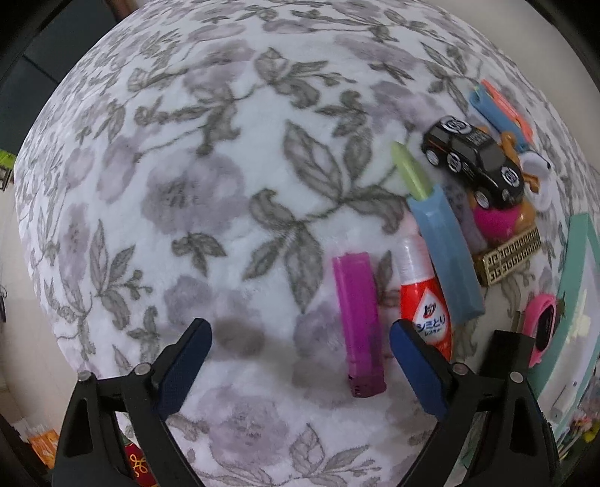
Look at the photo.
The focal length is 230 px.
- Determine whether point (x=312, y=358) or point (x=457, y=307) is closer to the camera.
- point (x=457, y=307)
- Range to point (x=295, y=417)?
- 115 mm
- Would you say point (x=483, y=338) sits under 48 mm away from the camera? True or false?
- false
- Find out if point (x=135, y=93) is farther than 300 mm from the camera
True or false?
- false
